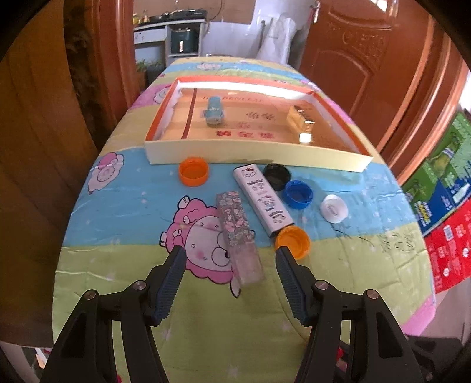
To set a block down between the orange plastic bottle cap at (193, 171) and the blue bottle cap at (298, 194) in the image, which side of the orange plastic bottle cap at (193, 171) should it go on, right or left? right
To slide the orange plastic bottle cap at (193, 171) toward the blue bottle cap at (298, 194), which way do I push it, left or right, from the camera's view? right
